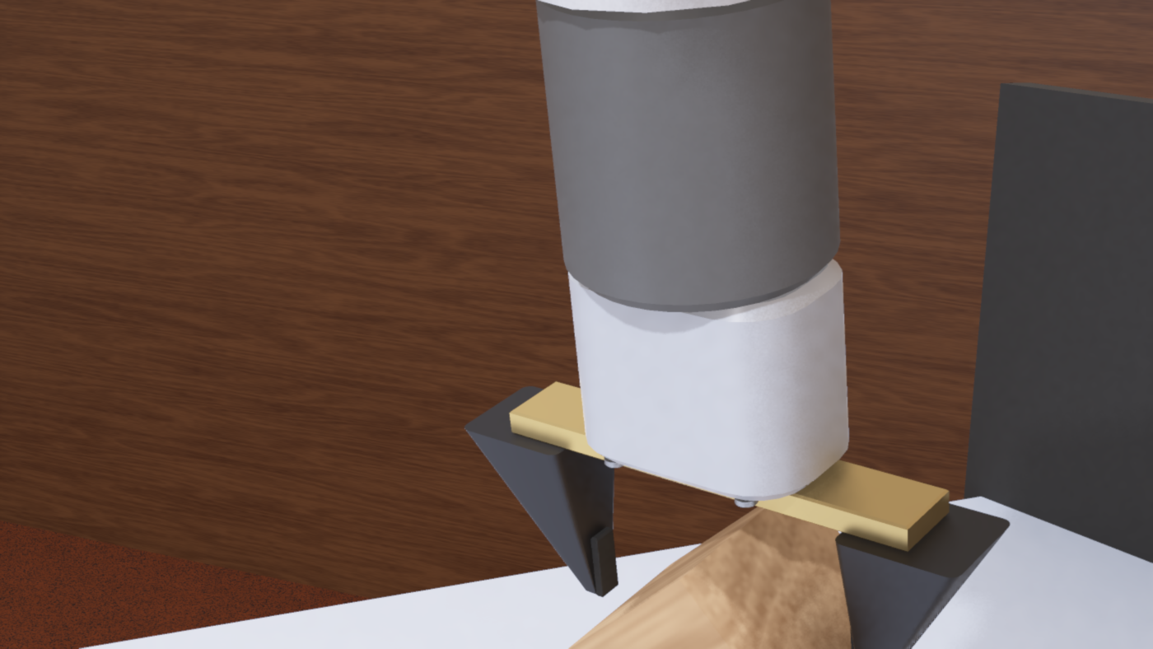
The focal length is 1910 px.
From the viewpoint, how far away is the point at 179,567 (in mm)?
3466

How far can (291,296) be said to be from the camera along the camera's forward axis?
331.3 centimetres

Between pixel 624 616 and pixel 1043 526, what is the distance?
1.789 ft

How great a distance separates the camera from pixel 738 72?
0.349m

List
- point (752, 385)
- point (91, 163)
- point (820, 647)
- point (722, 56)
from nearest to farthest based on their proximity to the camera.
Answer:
point (722, 56) → point (752, 385) → point (820, 647) → point (91, 163)

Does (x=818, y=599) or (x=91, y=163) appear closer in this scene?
(x=818, y=599)

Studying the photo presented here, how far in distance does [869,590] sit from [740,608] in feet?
0.104

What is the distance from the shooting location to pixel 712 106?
1.149 ft

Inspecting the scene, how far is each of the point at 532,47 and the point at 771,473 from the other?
2.696m

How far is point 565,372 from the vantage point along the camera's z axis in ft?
10.222

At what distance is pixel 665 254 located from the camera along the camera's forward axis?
1.194ft

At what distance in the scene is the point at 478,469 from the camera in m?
3.216

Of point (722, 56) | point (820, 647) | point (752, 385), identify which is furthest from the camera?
point (820, 647)

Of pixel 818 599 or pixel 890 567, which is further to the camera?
pixel 818 599

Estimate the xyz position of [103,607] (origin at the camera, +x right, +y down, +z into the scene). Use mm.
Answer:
(-809, 484, 3258)

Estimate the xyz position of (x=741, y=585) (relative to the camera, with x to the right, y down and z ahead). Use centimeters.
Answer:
(3.6, 5.6, 41.0)

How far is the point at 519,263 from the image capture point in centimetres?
311.6

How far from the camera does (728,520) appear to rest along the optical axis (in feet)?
9.975

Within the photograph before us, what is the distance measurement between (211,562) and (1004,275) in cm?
273.6

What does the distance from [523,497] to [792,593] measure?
69mm

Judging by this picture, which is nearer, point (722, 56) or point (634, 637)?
point (722, 56)

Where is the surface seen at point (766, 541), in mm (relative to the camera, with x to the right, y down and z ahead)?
(42, 48, 420)

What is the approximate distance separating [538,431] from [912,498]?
0.299 ft
